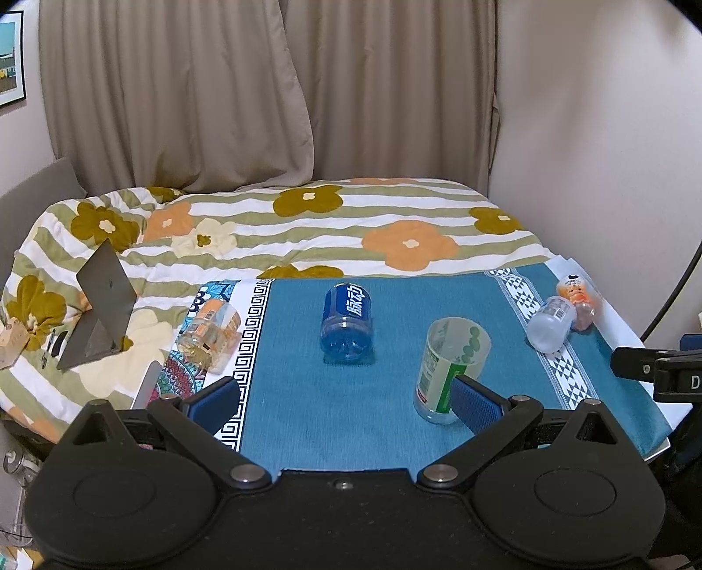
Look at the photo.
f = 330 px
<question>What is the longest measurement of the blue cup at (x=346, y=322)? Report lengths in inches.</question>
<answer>4.2</answer>
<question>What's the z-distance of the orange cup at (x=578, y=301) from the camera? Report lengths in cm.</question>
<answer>40.6</answer>
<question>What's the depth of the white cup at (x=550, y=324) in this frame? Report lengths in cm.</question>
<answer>37.2</answer>
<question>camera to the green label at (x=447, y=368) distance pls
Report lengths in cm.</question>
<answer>28.1</answer>
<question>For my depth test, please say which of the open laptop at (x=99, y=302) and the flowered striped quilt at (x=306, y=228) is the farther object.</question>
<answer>flowered striped quilt</answer>
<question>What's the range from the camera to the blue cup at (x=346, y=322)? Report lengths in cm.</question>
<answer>37.6</answer>
